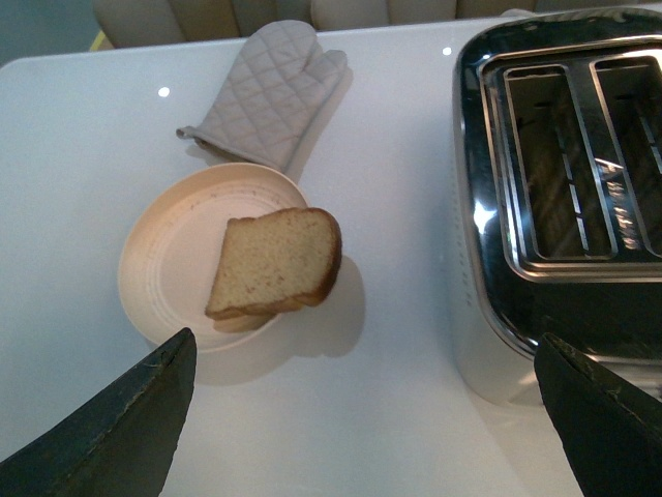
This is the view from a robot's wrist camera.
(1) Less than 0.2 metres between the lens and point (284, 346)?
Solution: No
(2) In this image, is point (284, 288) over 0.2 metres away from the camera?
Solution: Yes
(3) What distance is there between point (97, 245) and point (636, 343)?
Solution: Close to 0.541 metres.
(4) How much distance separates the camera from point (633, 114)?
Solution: About 0.282 metres from the camera.
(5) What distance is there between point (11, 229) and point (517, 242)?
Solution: They're about 0.625 metres apart.
